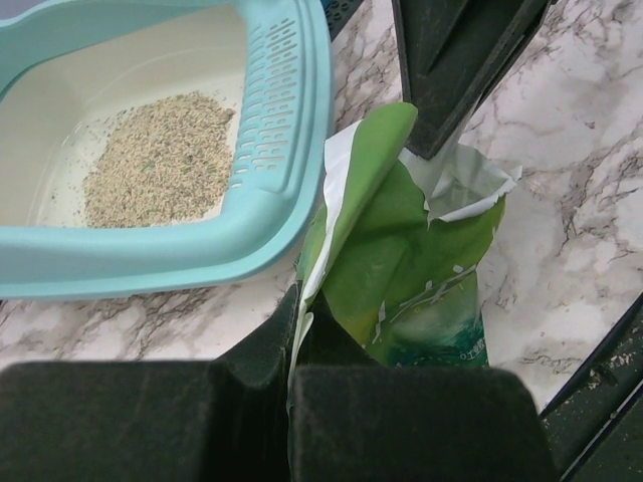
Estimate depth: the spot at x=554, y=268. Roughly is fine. Maybe 32 cm.
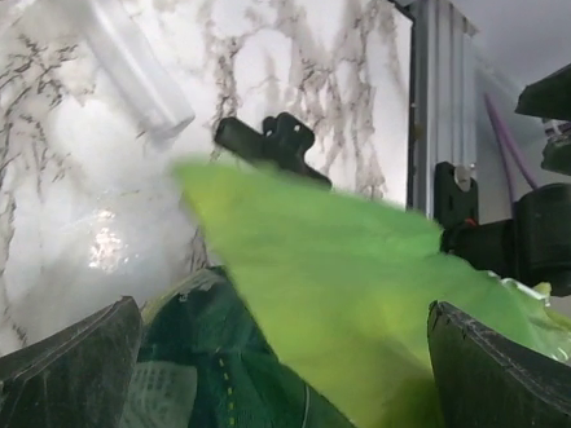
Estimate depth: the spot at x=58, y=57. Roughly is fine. Maybe 28 cm.
